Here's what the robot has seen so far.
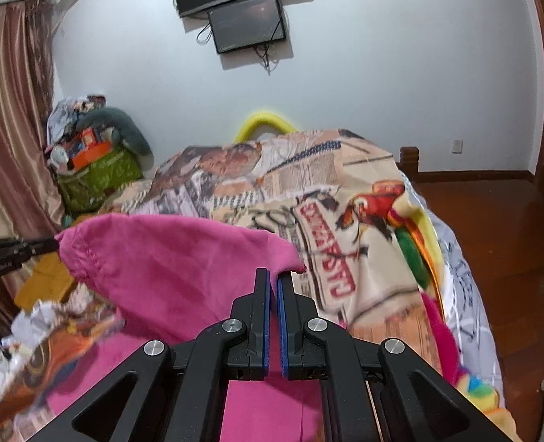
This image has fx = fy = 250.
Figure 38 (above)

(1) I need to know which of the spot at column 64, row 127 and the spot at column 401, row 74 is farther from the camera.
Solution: The spot at column 64, row 127.
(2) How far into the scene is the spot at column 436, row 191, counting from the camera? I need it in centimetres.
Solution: 134.9 centimeters.
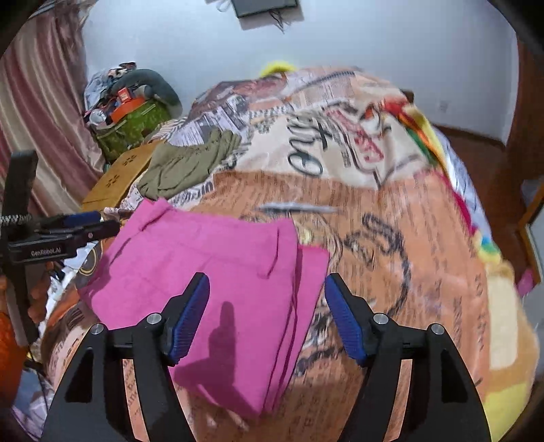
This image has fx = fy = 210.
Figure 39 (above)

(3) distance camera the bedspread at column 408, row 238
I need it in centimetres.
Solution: 22.3 centimeters.
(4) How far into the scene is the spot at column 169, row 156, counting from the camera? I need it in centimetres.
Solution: 51.6 centimeters.
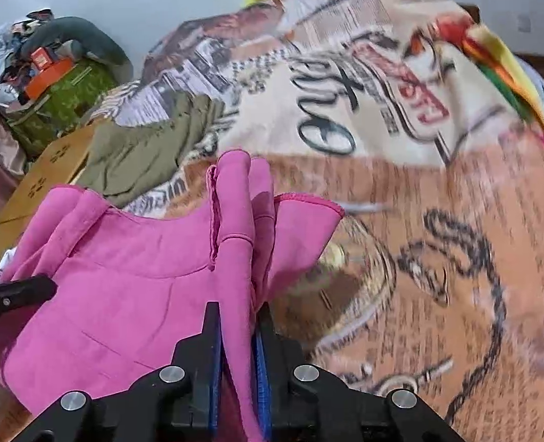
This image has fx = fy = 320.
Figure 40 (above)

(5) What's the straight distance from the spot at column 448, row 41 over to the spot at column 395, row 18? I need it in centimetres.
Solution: 17.2 centimeters.
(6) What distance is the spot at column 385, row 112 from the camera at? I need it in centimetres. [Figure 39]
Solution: 30.9 centimeters.
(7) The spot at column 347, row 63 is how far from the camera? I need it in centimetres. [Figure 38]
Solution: 111.8 centimeters.
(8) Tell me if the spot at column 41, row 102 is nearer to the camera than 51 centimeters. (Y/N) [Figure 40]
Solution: N.
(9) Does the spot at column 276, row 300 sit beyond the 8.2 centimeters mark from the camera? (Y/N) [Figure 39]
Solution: Y.
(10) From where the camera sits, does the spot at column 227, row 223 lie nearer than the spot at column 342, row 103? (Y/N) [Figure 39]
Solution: Y.
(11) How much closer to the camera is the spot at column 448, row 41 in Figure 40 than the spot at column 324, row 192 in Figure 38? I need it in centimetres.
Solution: 22.9 centimeters.
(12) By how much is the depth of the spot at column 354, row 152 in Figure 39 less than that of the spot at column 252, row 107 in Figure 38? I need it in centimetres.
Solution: 103.8 centimeters.
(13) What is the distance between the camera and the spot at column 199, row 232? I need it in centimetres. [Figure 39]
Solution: 20.6 centimeters.
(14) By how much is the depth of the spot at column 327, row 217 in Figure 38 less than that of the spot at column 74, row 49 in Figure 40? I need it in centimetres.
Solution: 75.5 centimeters.
